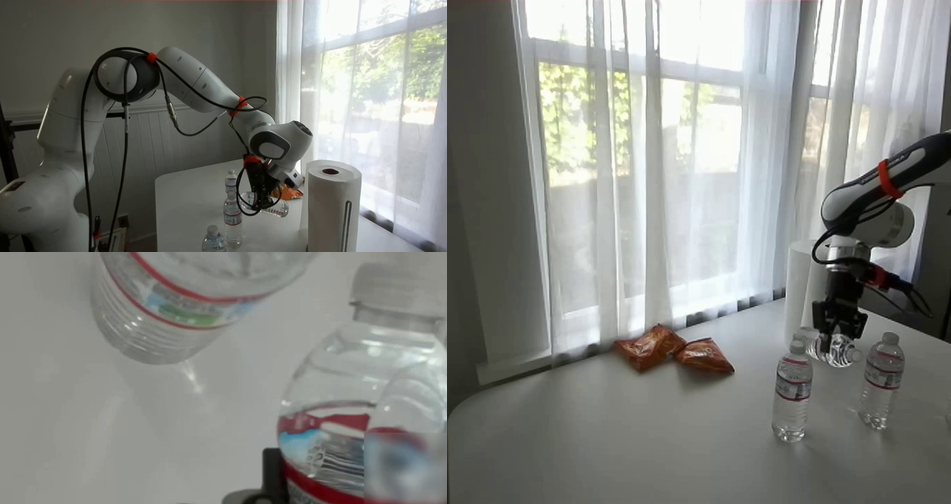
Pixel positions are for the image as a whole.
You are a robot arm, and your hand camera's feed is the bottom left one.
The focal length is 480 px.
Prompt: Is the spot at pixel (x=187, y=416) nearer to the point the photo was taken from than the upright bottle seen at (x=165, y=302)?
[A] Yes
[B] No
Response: B

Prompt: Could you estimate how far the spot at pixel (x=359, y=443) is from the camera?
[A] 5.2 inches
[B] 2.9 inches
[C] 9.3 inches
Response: A

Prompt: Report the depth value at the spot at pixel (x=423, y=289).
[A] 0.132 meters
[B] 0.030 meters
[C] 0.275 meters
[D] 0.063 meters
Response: A

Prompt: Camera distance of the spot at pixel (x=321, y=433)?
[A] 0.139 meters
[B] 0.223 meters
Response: A

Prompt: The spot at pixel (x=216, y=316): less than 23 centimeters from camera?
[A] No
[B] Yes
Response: B

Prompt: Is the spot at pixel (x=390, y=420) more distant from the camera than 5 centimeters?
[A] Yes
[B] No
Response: A

